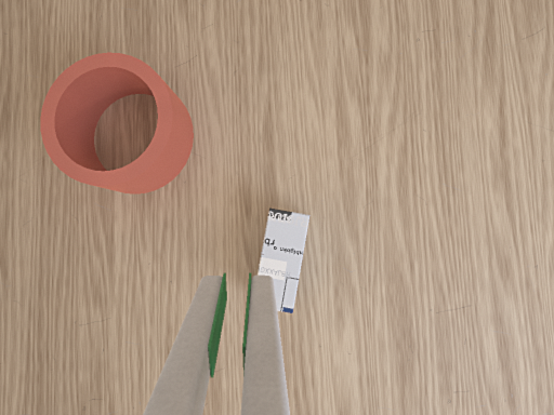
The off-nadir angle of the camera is 6 deg.
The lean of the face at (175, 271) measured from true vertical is 90 deg.
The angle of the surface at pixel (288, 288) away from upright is 90 deg.
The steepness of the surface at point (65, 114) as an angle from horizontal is 90 deg.
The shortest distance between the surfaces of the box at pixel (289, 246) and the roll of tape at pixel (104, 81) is 84 millimetres.
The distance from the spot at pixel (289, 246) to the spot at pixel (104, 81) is 191 millimetres.
